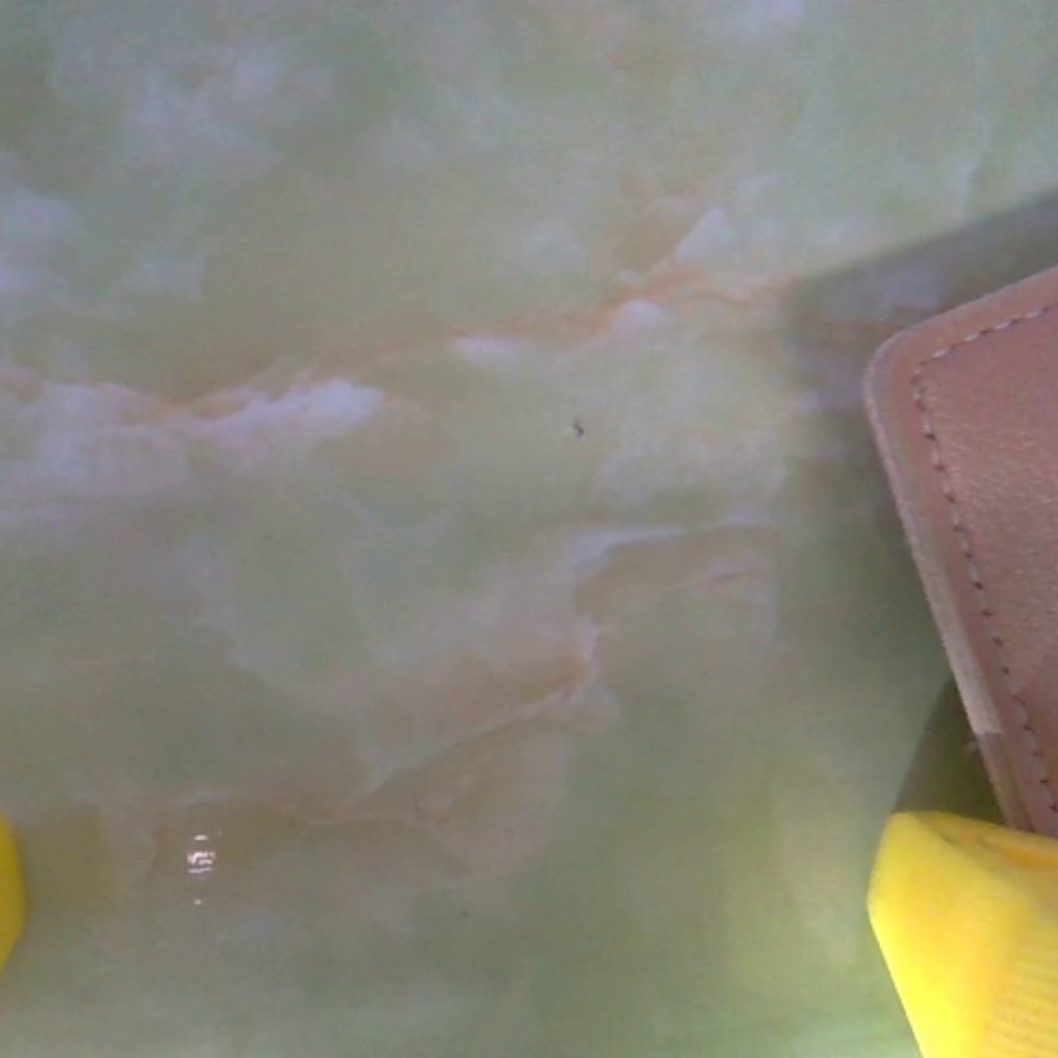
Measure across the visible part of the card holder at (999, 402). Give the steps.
Physical span: about 5.2 cm
Edges: (1000, 292), (1000, 803)
Apparent span = 803 - 292 = 511 px
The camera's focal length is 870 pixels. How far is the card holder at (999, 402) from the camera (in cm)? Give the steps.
Distance = focal length * physical span / apparent span = 870 * 5.2 / 511 = 8.9 cm
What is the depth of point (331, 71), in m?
0.08
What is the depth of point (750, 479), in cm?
8.8
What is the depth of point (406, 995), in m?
0.10
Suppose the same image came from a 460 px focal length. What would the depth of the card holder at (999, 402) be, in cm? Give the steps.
Distance = focal length * physical span / apparent span = 460 * 5.2 / 511 = 4.7 cm
